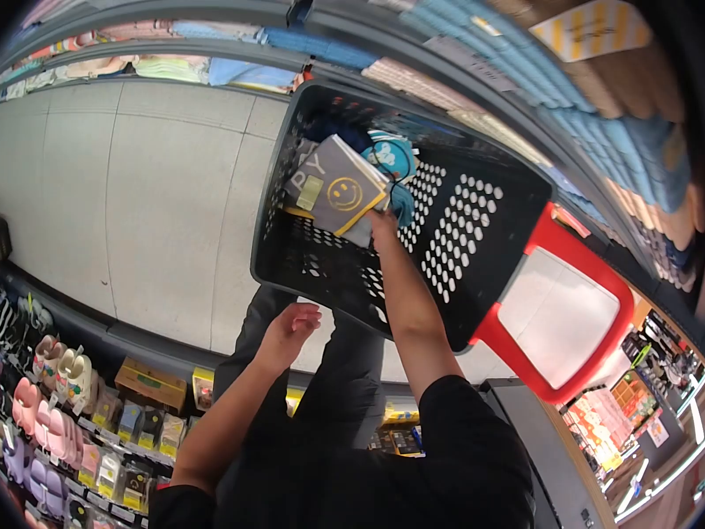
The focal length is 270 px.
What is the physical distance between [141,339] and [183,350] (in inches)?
11.63

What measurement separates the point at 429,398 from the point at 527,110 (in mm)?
369

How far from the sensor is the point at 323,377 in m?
0.579

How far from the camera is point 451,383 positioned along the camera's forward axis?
0.300 meters

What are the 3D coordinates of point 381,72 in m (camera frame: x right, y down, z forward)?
(0.047, -0.319, 0.365)

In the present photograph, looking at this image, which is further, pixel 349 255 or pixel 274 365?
pixel 349 255

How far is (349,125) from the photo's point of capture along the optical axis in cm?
66.9

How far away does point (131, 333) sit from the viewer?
1199 mm

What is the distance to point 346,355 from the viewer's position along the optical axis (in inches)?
23.27

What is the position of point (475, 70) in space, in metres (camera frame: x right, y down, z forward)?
(0.121, -0.194, 0.198)

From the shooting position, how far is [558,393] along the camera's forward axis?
11.39 inches

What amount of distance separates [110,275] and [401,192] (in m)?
1.473

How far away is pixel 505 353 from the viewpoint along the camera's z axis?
410mm

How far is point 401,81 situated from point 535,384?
0.549 meters

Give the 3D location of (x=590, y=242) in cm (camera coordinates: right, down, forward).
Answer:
(112.9, -11.6, 91.2)

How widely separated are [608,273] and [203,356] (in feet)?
5.708

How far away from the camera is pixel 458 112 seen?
17.08 inches

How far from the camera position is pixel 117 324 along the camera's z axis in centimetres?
115.5

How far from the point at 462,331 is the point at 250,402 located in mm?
415
